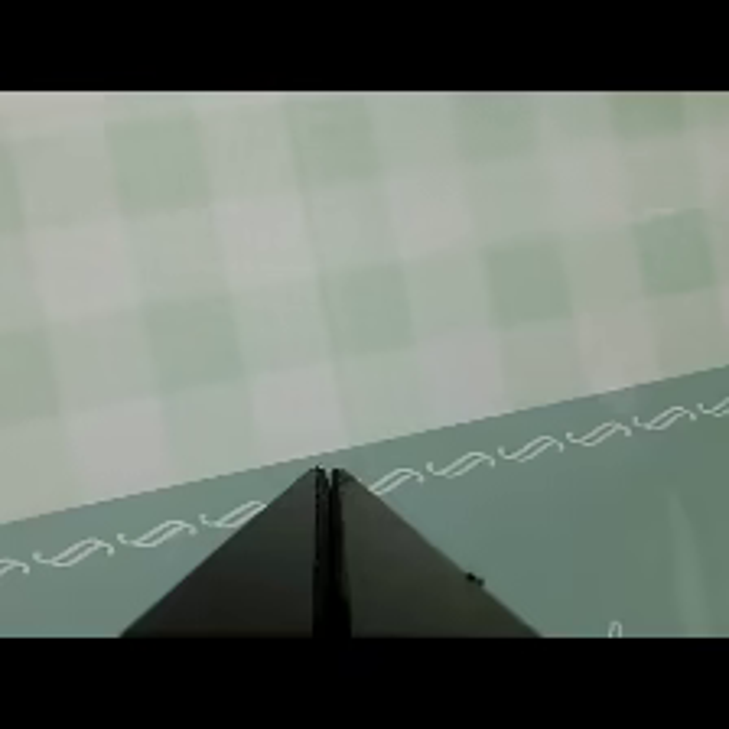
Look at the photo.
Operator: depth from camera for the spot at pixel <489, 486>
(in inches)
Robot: 14.2
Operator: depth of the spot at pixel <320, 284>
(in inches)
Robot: 13.8
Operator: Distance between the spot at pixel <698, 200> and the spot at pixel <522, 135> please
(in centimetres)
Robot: 9.5
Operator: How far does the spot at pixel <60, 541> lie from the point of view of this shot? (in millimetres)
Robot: 326
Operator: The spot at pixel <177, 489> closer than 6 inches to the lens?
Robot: no
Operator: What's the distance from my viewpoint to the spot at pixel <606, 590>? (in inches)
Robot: 14.5
